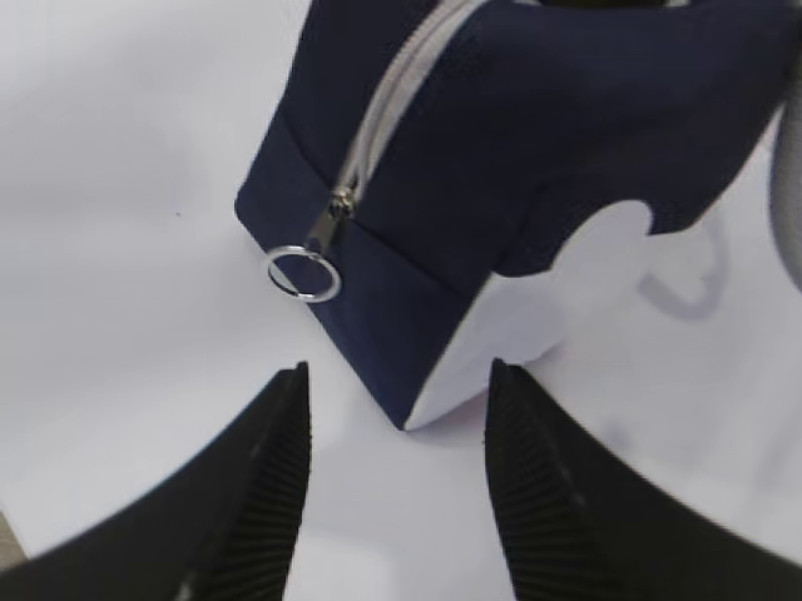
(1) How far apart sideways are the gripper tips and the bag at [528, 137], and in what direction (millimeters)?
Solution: That's 33 millimeters to the right.
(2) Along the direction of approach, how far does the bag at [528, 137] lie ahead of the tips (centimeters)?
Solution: Something like 5.1 centimeters.
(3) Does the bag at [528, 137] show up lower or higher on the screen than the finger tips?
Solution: The bag at [528, 137] is higher in the camera image.
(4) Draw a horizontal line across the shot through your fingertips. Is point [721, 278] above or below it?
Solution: Point [721, 278] appears above the fingertips in the shot.
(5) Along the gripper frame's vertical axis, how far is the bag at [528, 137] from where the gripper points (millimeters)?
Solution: The gripper should go 42 millimeters up.
